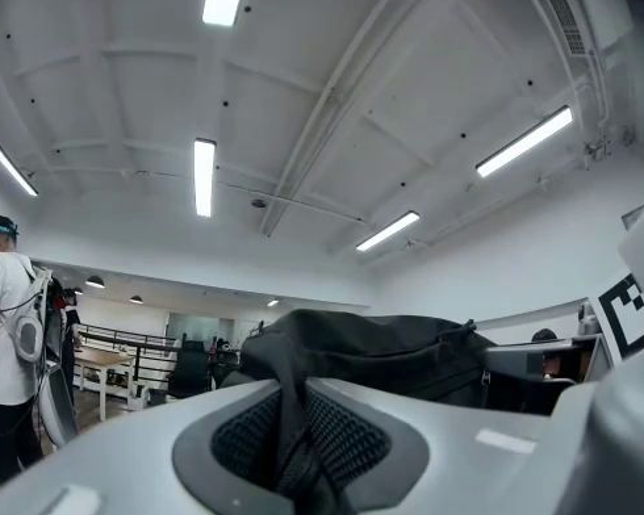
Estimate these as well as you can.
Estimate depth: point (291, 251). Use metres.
4.43 meters
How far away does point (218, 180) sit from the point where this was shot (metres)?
2.94 meters
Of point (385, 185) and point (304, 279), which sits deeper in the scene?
Point (304, 279)
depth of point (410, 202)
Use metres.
3.34 meters
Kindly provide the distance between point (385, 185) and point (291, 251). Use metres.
2.38 meters
